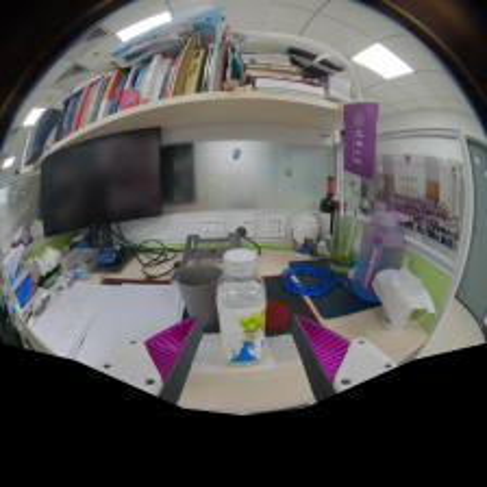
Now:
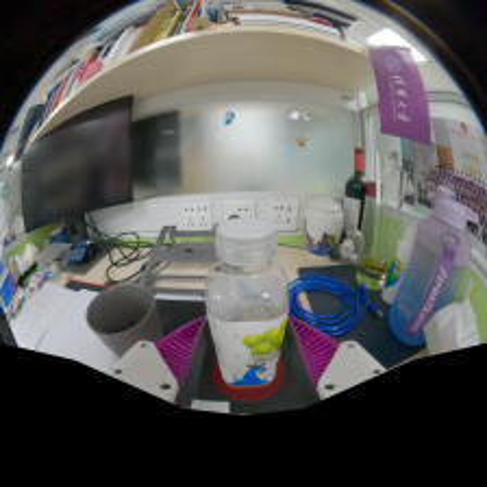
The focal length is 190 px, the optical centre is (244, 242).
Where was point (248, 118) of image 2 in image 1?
[251, 154]
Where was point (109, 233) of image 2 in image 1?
[134, 240]
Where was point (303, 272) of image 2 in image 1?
[292, 264]
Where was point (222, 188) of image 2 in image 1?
[231, 206]
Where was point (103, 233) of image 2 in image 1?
[128, 240]
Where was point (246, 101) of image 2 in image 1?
[250, 140]
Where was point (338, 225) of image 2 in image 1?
[315, 231]
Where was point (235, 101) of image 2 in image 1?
[242, 140]
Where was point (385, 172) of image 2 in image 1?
[347, 194]
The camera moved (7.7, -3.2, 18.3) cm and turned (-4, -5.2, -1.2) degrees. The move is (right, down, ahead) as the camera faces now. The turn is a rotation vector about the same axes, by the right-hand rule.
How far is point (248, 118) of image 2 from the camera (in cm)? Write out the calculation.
Same point in image 1: (251, 154)
Lens distortion: too large to triangulate
Estimated depth: about 42.1 cm
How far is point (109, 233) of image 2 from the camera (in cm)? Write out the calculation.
Same point in image 1: (134, 240)
Lens distortion: too large to triangulate
Estimated depth: about 53.1 cm
